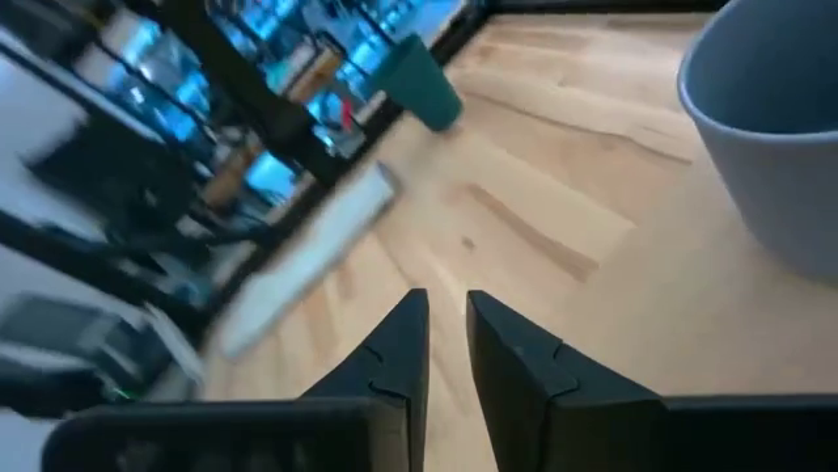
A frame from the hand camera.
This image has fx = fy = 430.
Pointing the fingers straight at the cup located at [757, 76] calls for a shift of 118mm to the right and 55mm up.
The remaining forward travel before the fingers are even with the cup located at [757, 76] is 74mm.
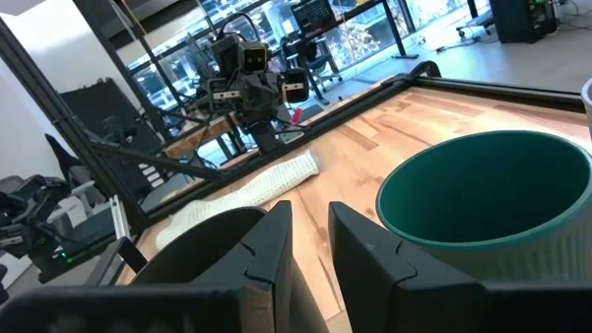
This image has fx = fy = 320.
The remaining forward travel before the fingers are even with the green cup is 57mm.
